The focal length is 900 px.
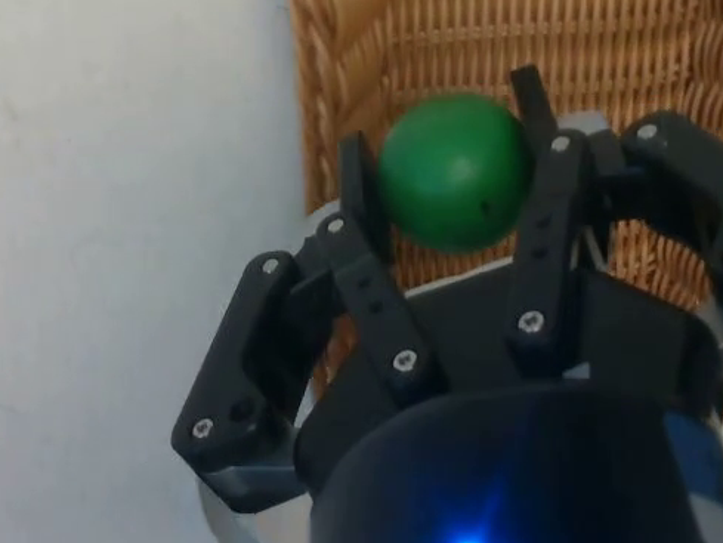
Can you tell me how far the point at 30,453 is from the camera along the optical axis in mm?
496

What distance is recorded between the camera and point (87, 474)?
0.506 m

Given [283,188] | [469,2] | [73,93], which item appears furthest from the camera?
[283,188]

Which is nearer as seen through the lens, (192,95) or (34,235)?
(192,95)

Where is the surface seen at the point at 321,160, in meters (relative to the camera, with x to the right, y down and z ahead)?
(-0.015, -0.043, 0.343)

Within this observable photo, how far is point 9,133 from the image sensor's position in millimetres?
395

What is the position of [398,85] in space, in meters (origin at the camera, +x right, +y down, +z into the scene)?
(0.015, -0.078, 0.377)

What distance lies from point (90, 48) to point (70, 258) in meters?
0.106

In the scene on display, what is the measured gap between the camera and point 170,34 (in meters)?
0.374

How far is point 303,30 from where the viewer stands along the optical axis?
317mm

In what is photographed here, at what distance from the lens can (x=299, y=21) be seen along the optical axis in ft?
1.032

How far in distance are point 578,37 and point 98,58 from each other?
200mm

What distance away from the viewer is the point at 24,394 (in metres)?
0.473

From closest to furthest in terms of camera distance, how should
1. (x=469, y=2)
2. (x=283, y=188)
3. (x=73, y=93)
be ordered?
(x=469, y=2), (x=73, y=93), (x=283, y=188)

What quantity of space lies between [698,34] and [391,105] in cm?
12.9

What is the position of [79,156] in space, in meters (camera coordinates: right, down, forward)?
(-0.127, -0.052, 0.402)

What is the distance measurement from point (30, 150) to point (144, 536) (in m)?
0.251

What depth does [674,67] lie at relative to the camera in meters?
0.383

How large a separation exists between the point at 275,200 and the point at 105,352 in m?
0.126

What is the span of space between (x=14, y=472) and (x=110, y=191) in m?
0.191

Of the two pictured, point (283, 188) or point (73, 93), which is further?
point (283, 188)

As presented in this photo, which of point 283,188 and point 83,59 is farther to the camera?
point 283,188

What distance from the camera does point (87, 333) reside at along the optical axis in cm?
45.5
